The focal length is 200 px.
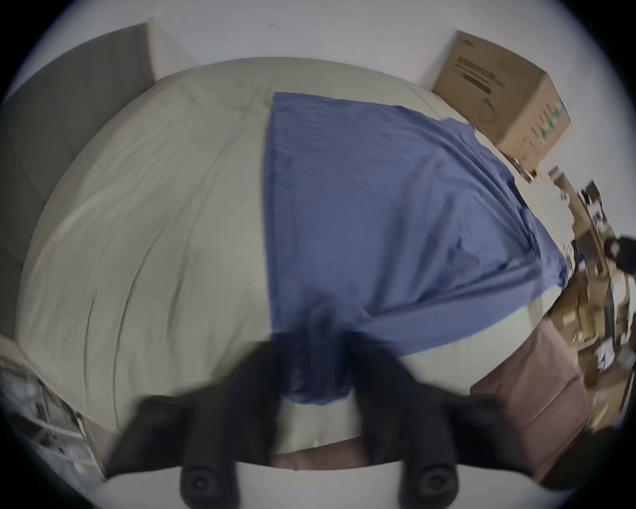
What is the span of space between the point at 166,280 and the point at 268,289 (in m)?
0.083

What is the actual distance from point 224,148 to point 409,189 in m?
0.223

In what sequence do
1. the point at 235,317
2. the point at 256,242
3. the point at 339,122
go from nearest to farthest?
the point at 235,317 → the point at 256,242 → the point at 339,122

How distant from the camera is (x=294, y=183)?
17.9 centimetres

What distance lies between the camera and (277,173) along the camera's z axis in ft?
0.599

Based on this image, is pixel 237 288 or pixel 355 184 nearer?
pixel 237 288

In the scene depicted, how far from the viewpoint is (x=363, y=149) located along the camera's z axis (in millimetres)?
225

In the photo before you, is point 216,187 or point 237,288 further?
point 216,187

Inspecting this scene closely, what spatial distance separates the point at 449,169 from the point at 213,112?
0.398 meters

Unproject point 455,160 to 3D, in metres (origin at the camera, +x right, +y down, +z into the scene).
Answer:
(0.262, -0.179, 0.284)

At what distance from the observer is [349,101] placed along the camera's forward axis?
30.9 centimetres

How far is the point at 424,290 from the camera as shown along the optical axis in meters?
0.159

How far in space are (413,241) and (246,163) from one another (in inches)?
7.35

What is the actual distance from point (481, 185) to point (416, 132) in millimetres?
158

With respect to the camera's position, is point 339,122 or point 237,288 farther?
point 339,122

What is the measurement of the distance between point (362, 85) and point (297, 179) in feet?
1.602

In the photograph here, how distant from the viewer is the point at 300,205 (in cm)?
17.0

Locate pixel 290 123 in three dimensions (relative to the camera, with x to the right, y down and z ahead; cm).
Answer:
(-3.7, -18.2, 23.1)

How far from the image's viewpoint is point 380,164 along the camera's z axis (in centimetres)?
21.6

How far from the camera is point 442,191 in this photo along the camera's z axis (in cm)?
22.0

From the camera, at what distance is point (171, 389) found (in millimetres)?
89

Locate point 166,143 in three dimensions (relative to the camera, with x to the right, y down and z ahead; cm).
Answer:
(-21.0, -15.4, 19.0)

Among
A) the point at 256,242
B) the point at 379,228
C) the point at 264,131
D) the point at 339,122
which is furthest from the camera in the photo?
the point at 339,122
